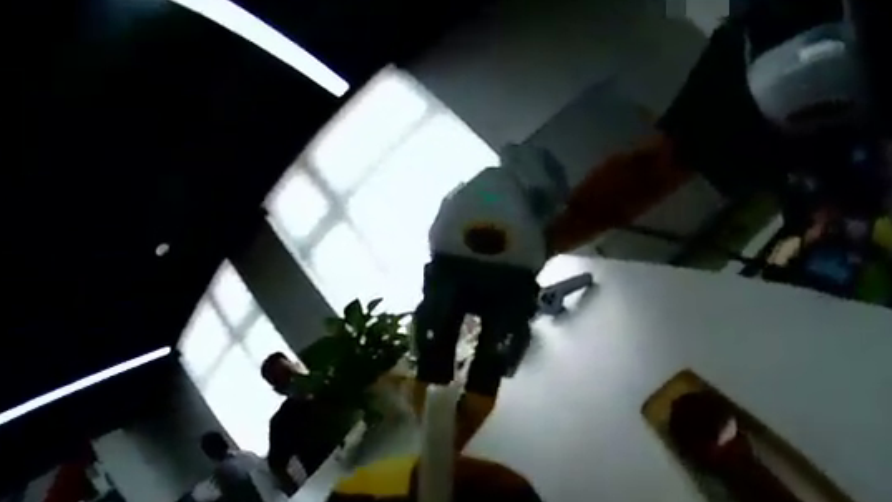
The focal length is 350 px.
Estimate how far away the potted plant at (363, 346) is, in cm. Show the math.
Real size ≈ 30.3 cm
Edge pixels: (336, 402), (381, 311)
Size in pixels = √((381 - 336)² + (402 - 311)²) = 102 px
Distance from the camera = focal length · real size / size in pixels = 350 · 30.3 / 102 = 104.0 cm
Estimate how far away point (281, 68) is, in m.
1.99
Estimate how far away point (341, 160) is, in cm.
276.5
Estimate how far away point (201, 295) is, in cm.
326.5
